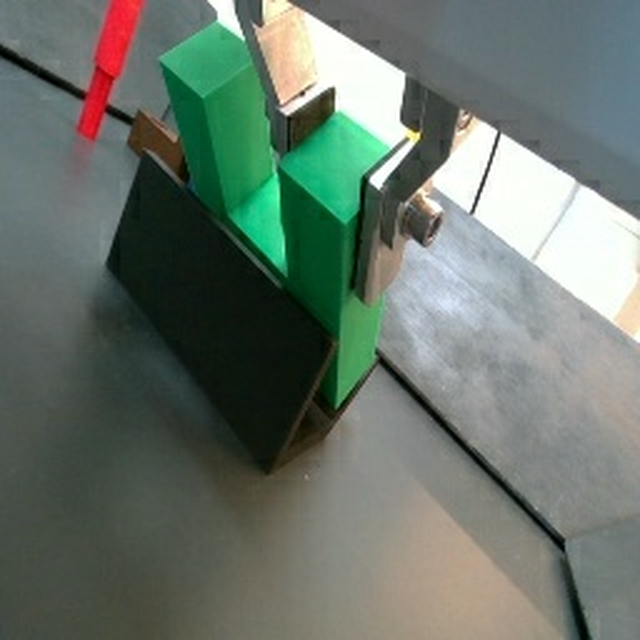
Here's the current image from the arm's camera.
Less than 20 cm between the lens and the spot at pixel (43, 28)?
Nope.
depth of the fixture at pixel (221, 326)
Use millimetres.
166
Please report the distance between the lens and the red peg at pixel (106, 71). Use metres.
0.314
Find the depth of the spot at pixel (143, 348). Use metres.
0.167
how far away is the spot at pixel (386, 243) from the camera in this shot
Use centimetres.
11.6
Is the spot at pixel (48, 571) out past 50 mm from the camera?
Yep.
